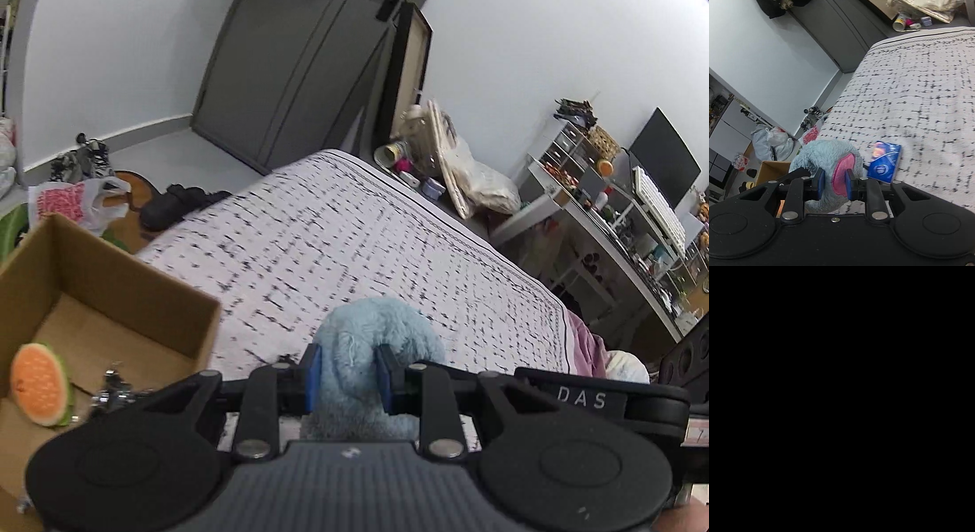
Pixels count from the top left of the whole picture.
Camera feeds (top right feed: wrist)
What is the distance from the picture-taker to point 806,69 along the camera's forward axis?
1.395m

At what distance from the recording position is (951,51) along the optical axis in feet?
1.022

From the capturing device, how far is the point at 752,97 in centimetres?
108.2

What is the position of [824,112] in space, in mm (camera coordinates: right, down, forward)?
(-157, -180, 1334)

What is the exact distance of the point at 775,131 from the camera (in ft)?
4.321

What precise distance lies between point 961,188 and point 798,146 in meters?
1.345

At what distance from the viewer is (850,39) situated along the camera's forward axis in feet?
4.022

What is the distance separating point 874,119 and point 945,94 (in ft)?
0.598

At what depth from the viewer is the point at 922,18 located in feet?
1.614

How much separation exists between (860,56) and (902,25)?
0.808 m

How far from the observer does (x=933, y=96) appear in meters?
0.288

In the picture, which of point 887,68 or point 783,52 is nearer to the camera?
point 887,68

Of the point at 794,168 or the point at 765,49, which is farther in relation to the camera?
the point at 765,49

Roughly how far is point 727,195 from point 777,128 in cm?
190.1

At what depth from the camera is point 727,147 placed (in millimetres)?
1889

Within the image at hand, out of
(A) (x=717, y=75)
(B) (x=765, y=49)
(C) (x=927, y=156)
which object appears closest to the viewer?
(C) (x=927, y=156)

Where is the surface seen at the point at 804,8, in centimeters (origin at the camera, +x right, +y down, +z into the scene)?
(-33.6, -116.6, 103.4)
